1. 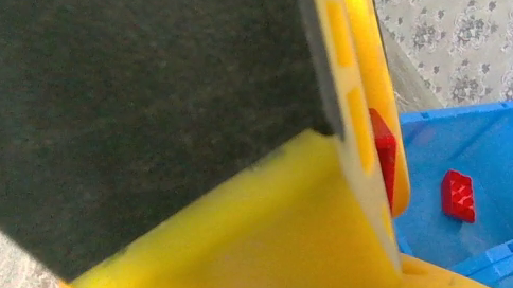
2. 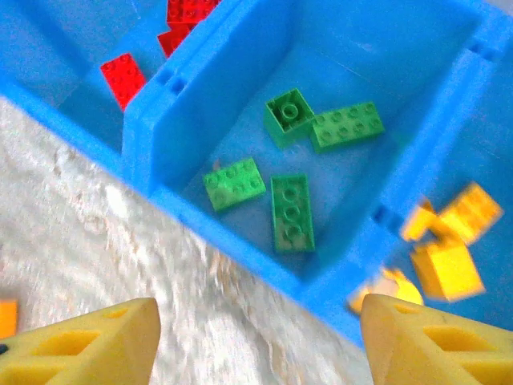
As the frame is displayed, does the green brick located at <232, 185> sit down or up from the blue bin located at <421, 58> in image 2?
Down.
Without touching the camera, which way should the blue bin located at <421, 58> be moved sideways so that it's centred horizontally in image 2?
Left.
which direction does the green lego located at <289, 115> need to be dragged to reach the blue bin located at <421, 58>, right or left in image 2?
Right.
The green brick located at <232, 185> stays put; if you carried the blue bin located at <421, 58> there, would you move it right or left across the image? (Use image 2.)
Left.
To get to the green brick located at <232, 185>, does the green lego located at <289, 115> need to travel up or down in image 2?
Down.
